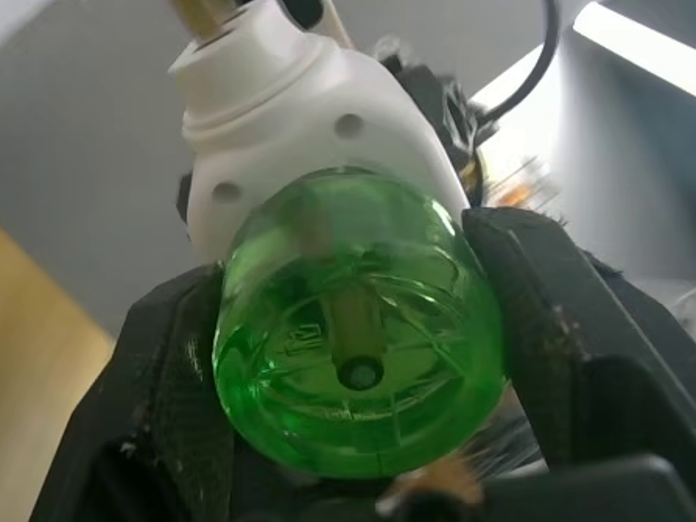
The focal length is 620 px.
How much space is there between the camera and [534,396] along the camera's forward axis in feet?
0.271

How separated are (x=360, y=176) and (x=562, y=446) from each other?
0.050m

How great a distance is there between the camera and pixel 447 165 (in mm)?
118

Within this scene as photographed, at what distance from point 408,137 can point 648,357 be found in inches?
2.31

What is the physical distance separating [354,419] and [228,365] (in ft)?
0.072

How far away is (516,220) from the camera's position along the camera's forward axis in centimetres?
9.8

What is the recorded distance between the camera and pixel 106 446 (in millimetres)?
65

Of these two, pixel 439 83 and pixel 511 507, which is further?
pixel 439 83

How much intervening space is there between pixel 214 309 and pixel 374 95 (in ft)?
0.153

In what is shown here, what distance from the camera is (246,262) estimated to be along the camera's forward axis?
3.70 inches

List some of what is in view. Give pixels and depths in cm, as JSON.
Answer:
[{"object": "heater", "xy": [302, 122], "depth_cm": 10.8}]

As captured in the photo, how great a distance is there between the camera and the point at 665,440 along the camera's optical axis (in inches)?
2.67

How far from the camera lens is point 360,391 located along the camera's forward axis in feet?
0.309

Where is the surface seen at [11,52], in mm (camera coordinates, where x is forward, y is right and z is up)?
(577, -337, 209)

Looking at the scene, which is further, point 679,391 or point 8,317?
point 8,317

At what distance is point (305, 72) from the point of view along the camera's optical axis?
0.354ft

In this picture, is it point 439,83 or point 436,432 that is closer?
point 436,432

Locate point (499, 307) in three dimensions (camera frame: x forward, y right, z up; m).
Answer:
(0.092, 0.022, -0.007)
